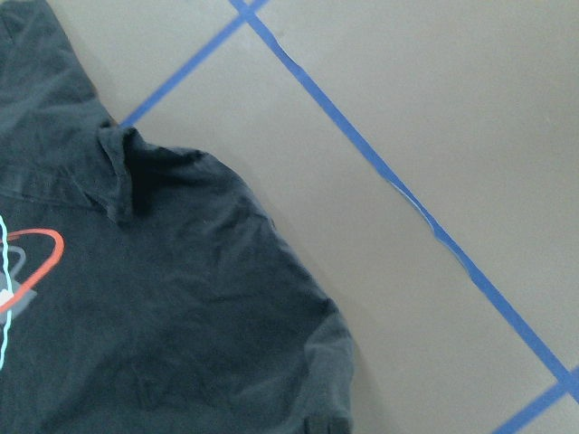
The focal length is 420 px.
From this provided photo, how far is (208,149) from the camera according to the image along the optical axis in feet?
1.230

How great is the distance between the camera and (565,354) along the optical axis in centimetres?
31.0

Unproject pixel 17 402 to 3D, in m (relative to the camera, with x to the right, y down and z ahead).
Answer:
(-0.247, 0.169, 0.376)

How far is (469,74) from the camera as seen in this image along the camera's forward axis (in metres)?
0.340

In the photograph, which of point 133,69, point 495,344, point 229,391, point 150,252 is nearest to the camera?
point 495,344

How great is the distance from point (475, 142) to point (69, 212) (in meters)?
0.363

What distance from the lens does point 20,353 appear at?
1.256ft

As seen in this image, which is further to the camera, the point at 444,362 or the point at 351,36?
the point at 351,36

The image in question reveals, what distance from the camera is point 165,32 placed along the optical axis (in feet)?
1.293

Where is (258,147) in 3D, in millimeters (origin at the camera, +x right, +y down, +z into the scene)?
(-28, -60, 367)

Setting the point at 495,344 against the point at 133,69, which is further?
the point at 133,69

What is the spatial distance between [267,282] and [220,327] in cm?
5.5

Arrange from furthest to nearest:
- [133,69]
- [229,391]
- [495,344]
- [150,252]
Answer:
1. [133,69]
2. [150,252]
3. [229,391]
4. [495,344]

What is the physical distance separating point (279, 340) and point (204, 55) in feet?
0.861

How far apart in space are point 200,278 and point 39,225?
0.171 m

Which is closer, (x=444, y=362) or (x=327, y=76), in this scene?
(x=444, y=362)

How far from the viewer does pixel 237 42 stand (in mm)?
380

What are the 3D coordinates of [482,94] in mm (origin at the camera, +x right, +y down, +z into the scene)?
(155, -98, 337)

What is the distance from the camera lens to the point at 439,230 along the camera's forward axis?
334mm

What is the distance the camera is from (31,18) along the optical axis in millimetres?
417

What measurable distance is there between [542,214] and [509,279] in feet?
0.184

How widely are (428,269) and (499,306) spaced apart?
59 millimetres

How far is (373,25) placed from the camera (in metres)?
0.358
